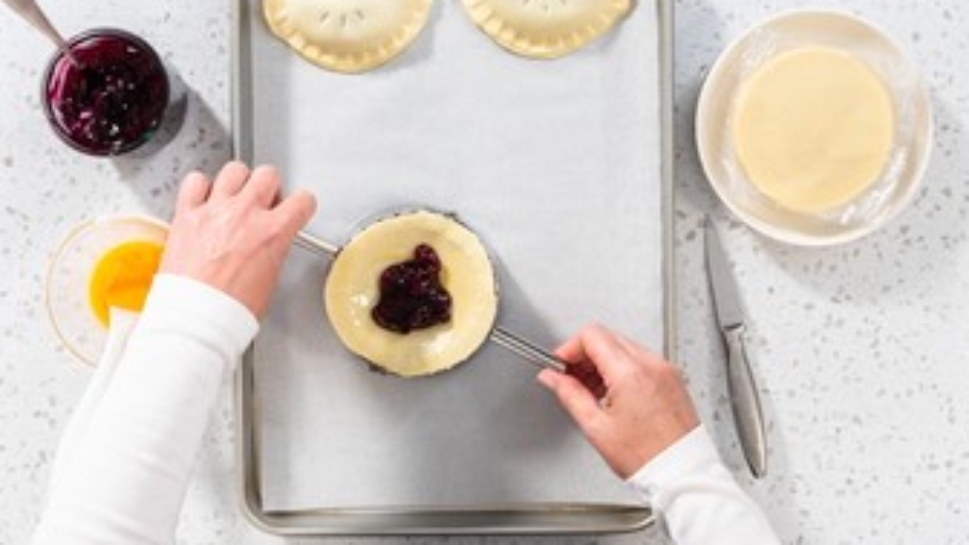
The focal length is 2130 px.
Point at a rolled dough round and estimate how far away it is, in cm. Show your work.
Pixel: (814, 128)
Edge pixels: (782, 206), (846, 53)
Apparent size = sqrt((846 - 782)**2 + (206 - 53)**2) = 166 px
Real size ~ 12.2 cm
Depth = focal length * real size / apparent size = 2130 * 12.2 / 166 = 156.5 cm
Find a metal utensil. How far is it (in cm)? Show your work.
Pixel: (494, 333)
Edge pixels: (298, 235), (604, 387)
Apparent size = sqrt((604 - 298)**2 + (387 - 235)**2) = 342 px
Real size ~ 24.6 cm
Depth = focal length * real size / apparent size = 2130 * 24.6 / 342 = 153.2 cm
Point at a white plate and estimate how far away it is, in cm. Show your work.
Pixel: (904, 128)
Edge pixels: (728, 50), (906, 203)
Apparent size = sqrt((906 - 728)**2 + (203 - 50)**2) = 235 px
Real size ~ 17.6 cm
Depth = focal length * real size / apparent size = 2130 * 17.6 / 235 = 159.5 cm
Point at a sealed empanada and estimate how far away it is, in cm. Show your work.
Pixel: (347, 21)
Edge pixels: (269, 24), (428, 18)
Apparent size = sqrt((428 - 269)**2 + (24 - 18)**2) = 159 px
Real size ~ 11.7 cm
Depth = focal length * real size / apparent size = 2130 * 11.7 / 159 = 156.7 cm
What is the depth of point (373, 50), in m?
1.57
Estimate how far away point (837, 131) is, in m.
1.57
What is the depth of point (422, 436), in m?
1.58
